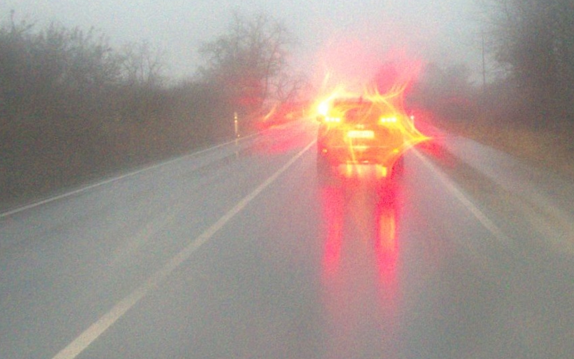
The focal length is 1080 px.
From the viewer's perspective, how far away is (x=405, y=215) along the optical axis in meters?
20.7

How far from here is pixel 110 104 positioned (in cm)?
4516

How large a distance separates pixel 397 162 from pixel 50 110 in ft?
53.0

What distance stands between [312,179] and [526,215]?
19.4 feet

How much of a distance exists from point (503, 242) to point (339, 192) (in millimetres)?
8695

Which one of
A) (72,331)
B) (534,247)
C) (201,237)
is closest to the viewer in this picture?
(72,331)

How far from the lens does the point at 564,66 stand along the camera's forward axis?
56672 millimetres

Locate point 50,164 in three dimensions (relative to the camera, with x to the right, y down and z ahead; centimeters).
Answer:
(-680, -46, 3218)

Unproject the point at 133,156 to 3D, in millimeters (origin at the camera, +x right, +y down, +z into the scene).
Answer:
(-5973, -892, 43045)

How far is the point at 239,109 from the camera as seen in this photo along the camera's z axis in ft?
171

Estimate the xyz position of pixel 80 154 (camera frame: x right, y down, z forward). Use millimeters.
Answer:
(-6699, -787, 36068)

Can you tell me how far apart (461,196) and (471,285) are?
28.3 ft

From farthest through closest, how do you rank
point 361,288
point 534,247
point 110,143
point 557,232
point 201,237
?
point 110,143
point 361,288
point 557,232
point 201,237
point 534,247

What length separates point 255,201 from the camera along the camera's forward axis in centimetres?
1675

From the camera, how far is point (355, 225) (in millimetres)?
20798

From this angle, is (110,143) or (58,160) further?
(110,143)

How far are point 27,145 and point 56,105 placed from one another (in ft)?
14.3

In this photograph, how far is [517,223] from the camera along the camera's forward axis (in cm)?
1408

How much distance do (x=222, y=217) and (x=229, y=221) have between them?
0.11 m

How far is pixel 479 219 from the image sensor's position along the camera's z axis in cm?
1478

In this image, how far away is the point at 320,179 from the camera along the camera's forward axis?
817 inches

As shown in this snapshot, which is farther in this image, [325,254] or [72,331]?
[325,254]

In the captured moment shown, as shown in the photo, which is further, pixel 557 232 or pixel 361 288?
pixel 361 288
